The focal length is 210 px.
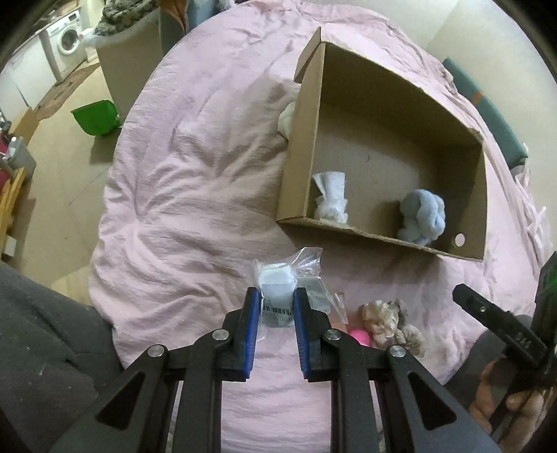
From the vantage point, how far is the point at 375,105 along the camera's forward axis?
222 millimetres

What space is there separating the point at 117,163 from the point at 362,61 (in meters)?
0.31

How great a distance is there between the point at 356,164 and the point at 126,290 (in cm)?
30.9

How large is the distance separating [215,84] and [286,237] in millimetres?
269

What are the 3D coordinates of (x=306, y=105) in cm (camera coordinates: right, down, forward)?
(2.9, -12.3, 17.3)

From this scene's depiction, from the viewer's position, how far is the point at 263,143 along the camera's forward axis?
0.26 meters

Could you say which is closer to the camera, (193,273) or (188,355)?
(188,355)

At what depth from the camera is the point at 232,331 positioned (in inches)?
3.31

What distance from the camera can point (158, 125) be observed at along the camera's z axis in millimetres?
225

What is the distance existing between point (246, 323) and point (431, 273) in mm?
294

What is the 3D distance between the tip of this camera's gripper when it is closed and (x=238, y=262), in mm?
76

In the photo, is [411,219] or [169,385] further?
[411,219]

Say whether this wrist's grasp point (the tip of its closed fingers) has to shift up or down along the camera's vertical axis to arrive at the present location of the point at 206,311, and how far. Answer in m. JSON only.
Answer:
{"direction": "down", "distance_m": 0.037}

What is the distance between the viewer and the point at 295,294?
11.5 centimetres

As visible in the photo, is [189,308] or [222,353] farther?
[189,308]

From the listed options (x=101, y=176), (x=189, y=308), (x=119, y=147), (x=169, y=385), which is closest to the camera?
(x=169, y=385)

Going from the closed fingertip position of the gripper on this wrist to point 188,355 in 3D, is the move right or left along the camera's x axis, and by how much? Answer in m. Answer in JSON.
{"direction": "left", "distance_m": 0.034}

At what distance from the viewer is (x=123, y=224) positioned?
0.694ft

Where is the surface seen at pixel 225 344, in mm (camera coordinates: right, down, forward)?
(-19, 42, 74)

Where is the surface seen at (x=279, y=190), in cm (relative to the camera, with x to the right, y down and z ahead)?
(0.4, -5.2, 23.8)

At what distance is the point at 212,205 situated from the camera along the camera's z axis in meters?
0.22

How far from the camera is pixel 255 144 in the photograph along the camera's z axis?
0.26 metres

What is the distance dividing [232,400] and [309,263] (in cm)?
15.0

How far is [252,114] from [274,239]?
0.19m

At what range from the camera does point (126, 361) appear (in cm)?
14.2

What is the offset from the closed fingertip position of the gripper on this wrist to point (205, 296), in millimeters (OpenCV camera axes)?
(-67, 23, 63)

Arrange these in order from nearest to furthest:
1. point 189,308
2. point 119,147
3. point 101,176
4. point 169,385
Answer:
point 169,385
point 189,308
point 119,147
point 101,176
